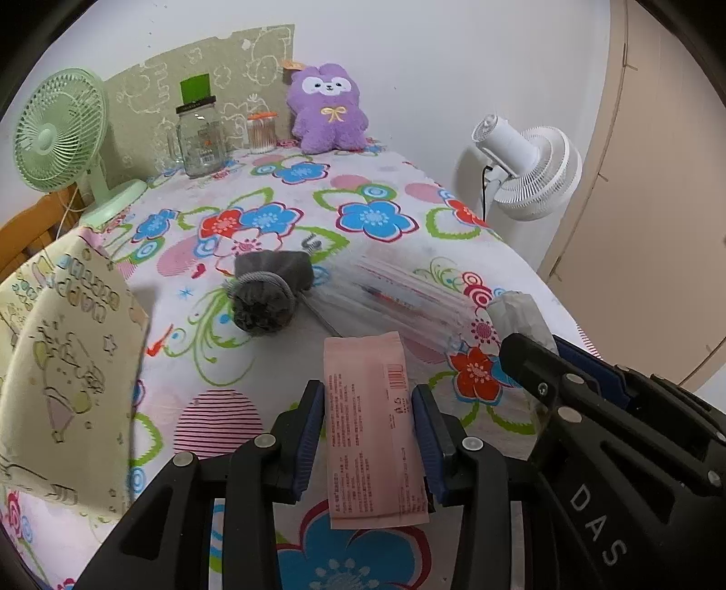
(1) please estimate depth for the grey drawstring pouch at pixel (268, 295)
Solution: Approximately 15.2 cm.
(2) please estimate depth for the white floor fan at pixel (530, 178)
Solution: Approximately 51.5 cm.
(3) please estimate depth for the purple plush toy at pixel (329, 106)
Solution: Approximately 37.9 cm.
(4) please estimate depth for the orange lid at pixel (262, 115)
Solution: Approximately 37.9 cm.
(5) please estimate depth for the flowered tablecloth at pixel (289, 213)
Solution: Approximately 27.6 cm.
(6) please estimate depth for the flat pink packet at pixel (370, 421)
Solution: Approximately 11.0 cm.
